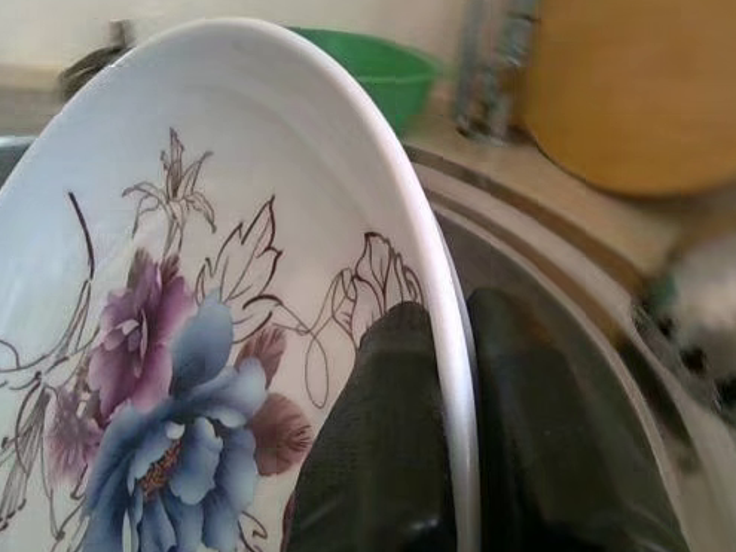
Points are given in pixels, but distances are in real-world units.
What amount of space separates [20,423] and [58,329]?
0.095 feet

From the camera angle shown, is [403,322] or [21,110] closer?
[403,322]

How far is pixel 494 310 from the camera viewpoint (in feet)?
0.254

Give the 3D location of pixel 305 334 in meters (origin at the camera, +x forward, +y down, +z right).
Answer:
(0.126, 0.012, -0.013)

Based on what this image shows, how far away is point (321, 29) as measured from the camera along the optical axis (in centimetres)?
43.6

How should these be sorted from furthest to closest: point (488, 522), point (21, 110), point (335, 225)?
1. point (21, 110)
2. point (335, 225)
3. point (488, 522)

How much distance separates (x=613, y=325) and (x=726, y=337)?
49mm

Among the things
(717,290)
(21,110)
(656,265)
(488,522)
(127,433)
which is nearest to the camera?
(488,522)

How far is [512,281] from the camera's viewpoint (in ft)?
0.898

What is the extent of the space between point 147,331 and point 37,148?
0.204 ft

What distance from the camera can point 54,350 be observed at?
0.184 m

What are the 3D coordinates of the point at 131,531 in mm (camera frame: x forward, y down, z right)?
(139, 58, -54)

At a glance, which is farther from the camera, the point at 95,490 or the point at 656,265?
the point at 656,265

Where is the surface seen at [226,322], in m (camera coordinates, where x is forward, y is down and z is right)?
(0.143, 0.011, -0.033)

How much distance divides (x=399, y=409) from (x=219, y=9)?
40.9 centimetres

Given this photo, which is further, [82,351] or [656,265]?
[656,265]

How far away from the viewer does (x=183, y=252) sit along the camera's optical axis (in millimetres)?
162

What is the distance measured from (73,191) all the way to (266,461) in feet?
0.355

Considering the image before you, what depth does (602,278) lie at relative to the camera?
28.0 centimetres

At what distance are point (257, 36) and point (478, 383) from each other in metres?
0.083

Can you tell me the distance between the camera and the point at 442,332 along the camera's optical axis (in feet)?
0.244

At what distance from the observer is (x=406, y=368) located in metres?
0.070

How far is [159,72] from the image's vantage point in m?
0.149
